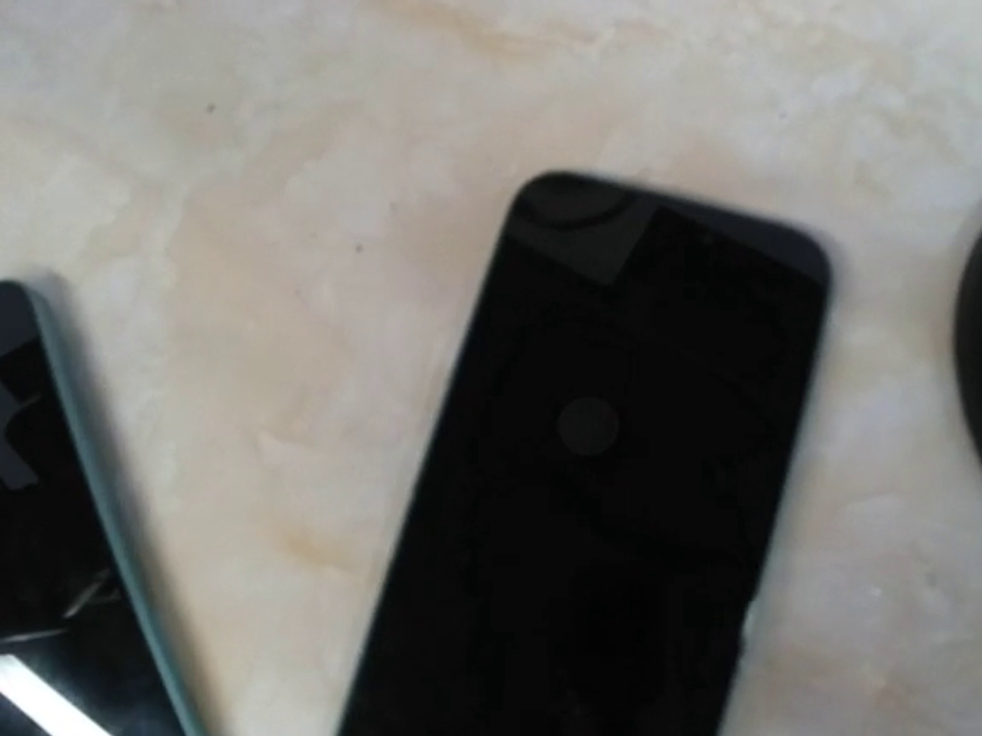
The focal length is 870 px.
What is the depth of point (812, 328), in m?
0.173
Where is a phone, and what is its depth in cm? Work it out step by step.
Position in the image: (552, 649)
Opposite edges: (419, 484), (759, 579)
Size in pixels = √((759 − 419)² + (579 − 484)²) = 353 px
Real size ≈ 6.9 cm
Distance = focal length × real size / size in pixels = 870 × 6.9 / 353 = 17.0 cm
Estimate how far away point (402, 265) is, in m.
0.191
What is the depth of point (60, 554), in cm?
16.9
